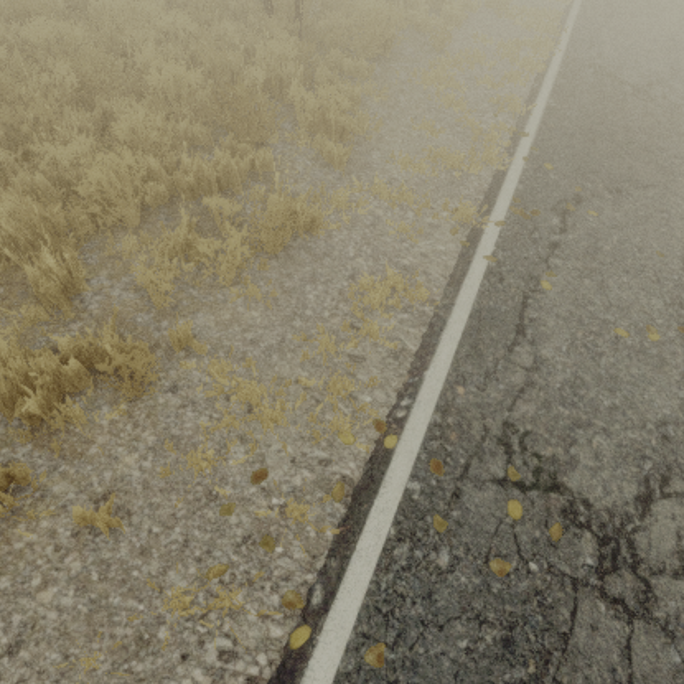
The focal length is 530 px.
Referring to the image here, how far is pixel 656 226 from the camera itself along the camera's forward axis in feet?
23.0

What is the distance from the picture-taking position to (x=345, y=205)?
6.40m

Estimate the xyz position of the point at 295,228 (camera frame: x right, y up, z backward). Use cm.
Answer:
(-49, 120, -593)

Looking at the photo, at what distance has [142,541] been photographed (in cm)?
340

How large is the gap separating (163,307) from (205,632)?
2.82 meters

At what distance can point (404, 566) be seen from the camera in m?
3.39

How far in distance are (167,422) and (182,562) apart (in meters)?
1.11

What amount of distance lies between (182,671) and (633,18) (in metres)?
17.1

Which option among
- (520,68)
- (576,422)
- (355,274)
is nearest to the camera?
(576,422)

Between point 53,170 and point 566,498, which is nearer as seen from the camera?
point 566,498

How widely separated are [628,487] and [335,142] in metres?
5.55

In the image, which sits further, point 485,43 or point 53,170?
point 485,43

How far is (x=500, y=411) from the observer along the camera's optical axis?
4.44 metres

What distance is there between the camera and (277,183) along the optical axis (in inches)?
236

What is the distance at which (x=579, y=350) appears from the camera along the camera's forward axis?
16.8 ft

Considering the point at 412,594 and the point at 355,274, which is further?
the point at 355,274

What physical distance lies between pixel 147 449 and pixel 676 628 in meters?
3.90

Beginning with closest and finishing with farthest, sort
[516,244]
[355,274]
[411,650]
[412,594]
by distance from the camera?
[411,650]
[412,594]
[355,274]
[516,244]

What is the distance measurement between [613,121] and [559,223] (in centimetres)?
388

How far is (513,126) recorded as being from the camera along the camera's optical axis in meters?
8.77

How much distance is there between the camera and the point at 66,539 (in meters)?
3.33

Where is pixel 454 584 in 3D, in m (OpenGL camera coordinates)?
(0.75, -1.62, -3.33)

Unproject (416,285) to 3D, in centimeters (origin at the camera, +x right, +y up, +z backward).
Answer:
(77, 55, -547)
